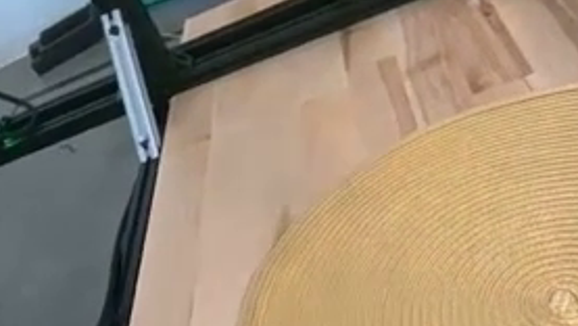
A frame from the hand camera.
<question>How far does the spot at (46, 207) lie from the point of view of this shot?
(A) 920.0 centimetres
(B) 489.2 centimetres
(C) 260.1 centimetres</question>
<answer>(C) 260.1 centimetres</answer>
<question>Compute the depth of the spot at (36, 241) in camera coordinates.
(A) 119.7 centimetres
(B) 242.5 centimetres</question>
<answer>(B) 242.5 centimetres</answer>
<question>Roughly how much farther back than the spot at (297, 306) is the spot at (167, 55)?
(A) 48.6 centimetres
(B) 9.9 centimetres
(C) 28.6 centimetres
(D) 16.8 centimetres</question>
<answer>(C) 28.6 centimetres</answer>
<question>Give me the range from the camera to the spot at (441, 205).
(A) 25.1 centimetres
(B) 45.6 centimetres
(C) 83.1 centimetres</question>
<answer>(B) 45.6 centimetres</answer>
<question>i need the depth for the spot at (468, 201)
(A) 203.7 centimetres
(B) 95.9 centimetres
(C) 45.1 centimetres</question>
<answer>(C) 45.1 centimetres</answer>
